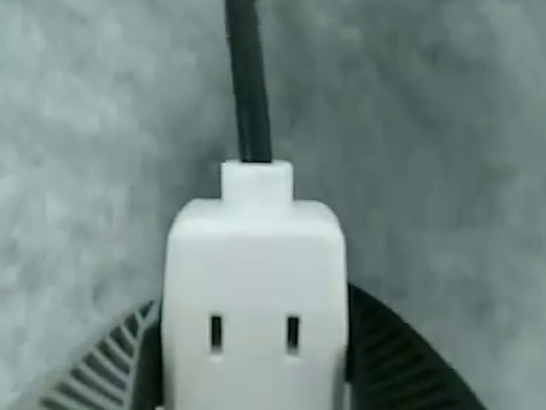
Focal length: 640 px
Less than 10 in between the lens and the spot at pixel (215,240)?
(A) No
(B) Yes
(B) Yes
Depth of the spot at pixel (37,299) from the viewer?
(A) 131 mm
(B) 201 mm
(A) 131 mm
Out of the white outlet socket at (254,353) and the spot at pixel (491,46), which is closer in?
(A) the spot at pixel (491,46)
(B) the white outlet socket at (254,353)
(B) the white outlet socket at (254,353)
